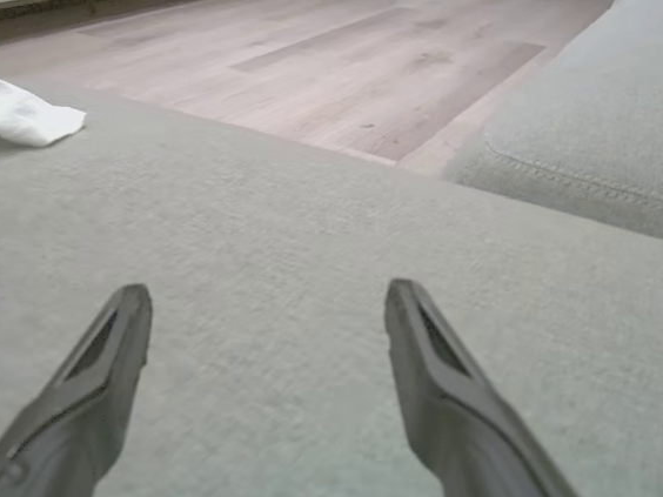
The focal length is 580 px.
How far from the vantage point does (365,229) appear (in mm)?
277

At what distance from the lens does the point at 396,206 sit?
0.308m

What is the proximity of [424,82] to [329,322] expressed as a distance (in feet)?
5.326

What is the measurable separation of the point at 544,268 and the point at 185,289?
0.508ft

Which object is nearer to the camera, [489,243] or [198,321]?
[198,321]

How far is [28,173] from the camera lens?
1.002 feet

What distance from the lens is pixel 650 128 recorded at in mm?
492

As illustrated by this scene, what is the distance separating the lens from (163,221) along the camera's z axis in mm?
269

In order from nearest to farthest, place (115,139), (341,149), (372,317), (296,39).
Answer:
(372,317), (115,139), (341,149), (296,39)

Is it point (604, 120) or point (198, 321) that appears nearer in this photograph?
point (198, 321)

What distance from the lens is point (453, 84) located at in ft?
5.717

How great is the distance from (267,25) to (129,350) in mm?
2335

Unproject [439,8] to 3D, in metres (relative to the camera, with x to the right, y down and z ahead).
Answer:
(0.463, -1.050, 2.613)

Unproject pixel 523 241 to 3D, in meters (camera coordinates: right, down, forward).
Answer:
(0.090, -0.003, 0.287)

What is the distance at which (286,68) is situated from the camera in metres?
1.797

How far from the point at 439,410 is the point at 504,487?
1.4 cm

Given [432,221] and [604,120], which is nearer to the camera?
[432,221]

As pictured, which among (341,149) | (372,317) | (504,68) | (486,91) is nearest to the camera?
(372,317)

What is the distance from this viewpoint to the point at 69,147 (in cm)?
34.5

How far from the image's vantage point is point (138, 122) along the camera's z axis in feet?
1.310

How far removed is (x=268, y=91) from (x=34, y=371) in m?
1.514

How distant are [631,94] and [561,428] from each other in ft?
1.508

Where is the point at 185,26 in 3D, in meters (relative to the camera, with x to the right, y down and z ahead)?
(-0.566, -0.861, 2.195)
